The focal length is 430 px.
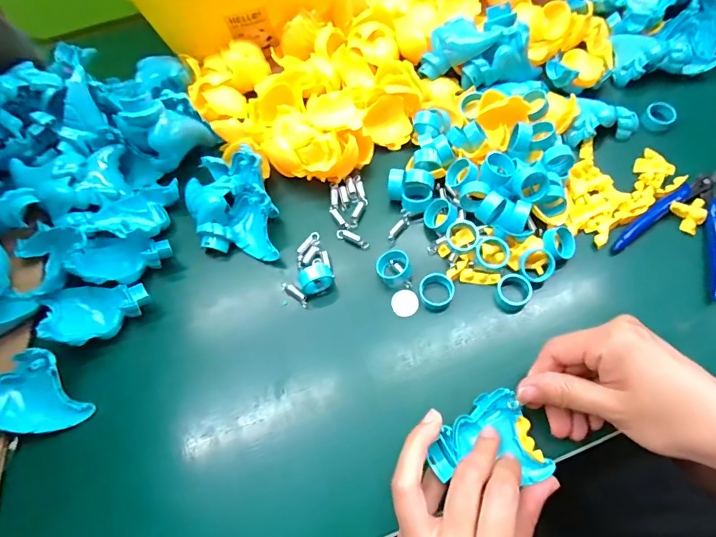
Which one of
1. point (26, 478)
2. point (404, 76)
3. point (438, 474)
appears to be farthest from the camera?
point (404, 76)

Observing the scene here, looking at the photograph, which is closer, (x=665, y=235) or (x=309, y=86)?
(x=665, y=235)

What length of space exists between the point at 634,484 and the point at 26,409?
455 mm

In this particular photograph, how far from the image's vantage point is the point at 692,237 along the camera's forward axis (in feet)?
1.044

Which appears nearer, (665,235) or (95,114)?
(665,235)

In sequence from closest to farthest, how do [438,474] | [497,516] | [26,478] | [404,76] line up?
[497,516] → [438,474] → [26,478] → [404,76]

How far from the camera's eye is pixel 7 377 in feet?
1.035

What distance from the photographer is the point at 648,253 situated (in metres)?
0.322

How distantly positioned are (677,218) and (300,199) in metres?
0.318

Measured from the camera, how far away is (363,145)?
359 millimetres

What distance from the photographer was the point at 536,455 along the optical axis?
0.257 m

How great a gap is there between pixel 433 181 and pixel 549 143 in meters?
0.102

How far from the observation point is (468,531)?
0.221 meters

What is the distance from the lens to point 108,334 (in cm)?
32.7

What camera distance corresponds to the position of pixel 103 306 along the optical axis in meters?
0.342

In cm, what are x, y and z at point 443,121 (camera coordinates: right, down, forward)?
(7.5, -12.6, 36.5)

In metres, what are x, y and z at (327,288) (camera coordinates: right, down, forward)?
(-0.022, 0.016, 0.340)

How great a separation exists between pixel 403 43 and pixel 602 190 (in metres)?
0.231

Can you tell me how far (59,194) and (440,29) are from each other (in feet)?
1.145

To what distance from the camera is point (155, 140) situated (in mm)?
358

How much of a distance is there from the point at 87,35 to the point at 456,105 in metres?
0.472

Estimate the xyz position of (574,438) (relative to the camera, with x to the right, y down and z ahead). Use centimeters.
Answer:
(13.8, 10.8, 26.1)

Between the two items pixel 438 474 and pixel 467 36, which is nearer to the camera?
pixel 438 474
